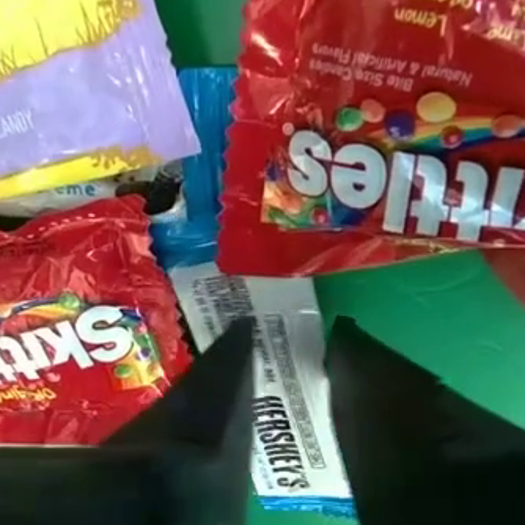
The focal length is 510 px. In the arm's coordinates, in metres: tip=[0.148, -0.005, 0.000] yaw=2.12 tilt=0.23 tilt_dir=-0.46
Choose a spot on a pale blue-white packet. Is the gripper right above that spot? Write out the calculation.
Pale blue-white packet: pixel (277, 348)
Spot straight below the gripper: (295, 339)
Gap right in the picture ~ -0.003 m
Gap up in the picture ~ -0.002 m
Picture right, in the arm's axes = (cos(yaw), sin(yaw)) = (cos(2.12), sin(2.12)) = (-0.522, 0.853)
Picture up, in the arm's axes = (-sin(yaw), cos(yaw)) = (-0.853, -0.522)
Move = gap right * picture right + gap up * picture up = -0.003 * (-0.522, 0.853) + (-0.002) * (-0.853, -0.522) = (0.003, -0.002) m
Target = tip + move = (0.148, -0.005) + (0.003, -0.002) = (0.151, -0.007) m
Length of the move = sqrt(0.003**2 + (-0.002)**2) = 0.004 m
Lined up (within 0.02 m)? 0.004 < 0.02, so yes
